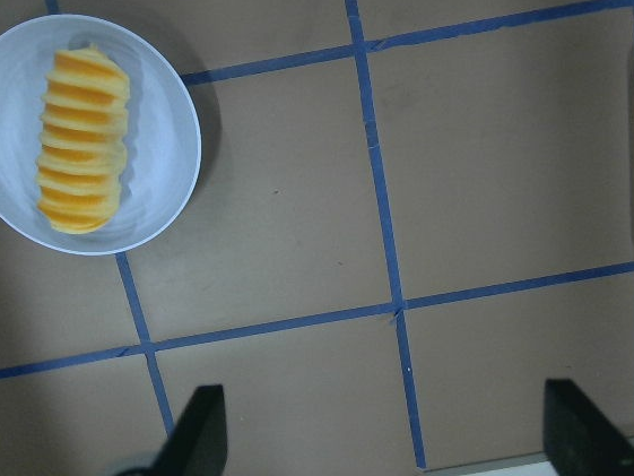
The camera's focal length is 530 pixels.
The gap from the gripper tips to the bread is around 35.5 centimetres.
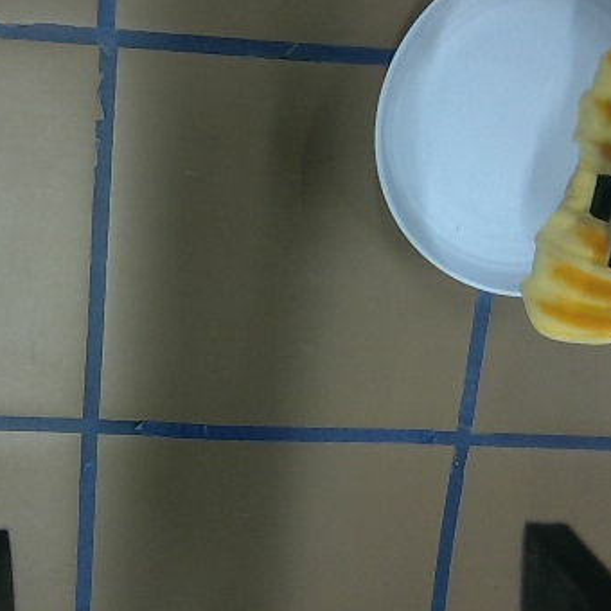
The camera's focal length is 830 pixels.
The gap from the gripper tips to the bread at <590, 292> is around 25.3 centimetres.
